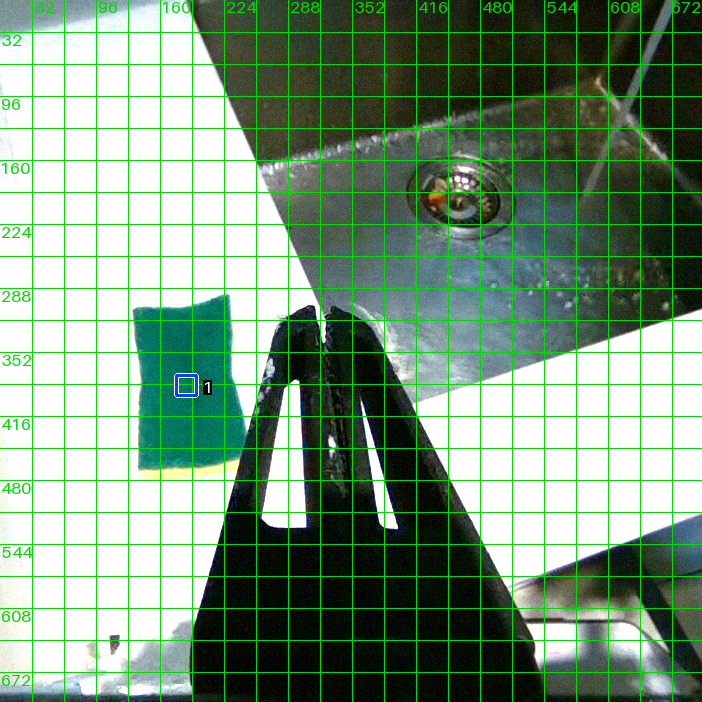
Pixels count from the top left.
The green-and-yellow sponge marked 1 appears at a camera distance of 0.338 m.
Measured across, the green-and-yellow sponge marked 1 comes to 0.053 m.
